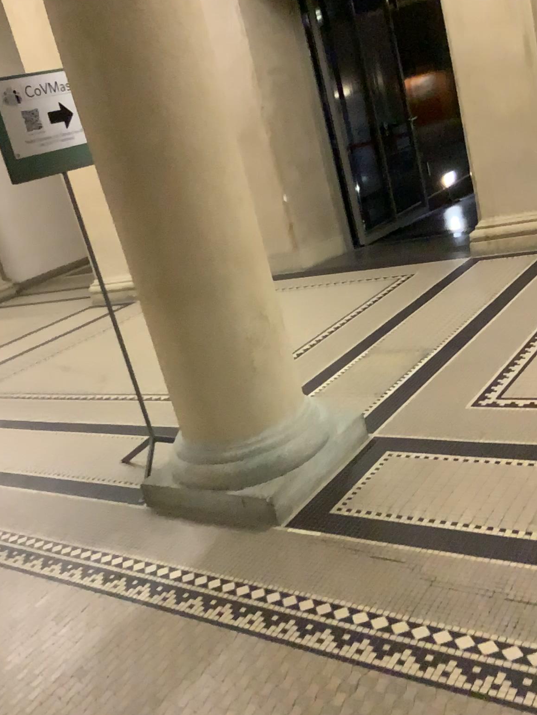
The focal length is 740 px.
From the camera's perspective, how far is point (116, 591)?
8.49ft

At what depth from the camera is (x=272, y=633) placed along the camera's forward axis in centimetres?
217

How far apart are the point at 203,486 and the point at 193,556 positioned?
0.33 m

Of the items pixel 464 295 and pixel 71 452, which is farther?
pixel 464 295

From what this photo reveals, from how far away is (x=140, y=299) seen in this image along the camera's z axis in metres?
2.81

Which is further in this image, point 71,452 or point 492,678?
point 71,452

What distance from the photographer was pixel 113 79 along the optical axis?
8.22ft

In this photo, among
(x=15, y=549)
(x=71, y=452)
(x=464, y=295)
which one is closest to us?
(x=15, y=549)

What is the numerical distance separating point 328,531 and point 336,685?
0.75m

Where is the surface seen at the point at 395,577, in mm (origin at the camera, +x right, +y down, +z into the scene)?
(384, 667, 2272)

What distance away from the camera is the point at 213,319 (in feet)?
9.03

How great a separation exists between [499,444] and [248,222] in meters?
1.28

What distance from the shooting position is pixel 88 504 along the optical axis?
336 cm

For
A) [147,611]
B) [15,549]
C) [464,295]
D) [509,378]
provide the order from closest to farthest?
[147,611], [15,549], [509,378], [464,295]

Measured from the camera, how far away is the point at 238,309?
2784mm

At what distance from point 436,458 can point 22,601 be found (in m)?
1.64

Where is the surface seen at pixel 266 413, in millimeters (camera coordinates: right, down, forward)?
(-9, 219, 2898)

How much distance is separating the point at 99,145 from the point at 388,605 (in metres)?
1.81

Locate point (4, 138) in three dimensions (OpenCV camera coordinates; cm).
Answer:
(-106, -88, 295)

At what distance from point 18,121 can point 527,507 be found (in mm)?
2408

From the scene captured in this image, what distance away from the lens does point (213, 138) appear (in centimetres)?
265

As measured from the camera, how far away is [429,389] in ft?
11.7
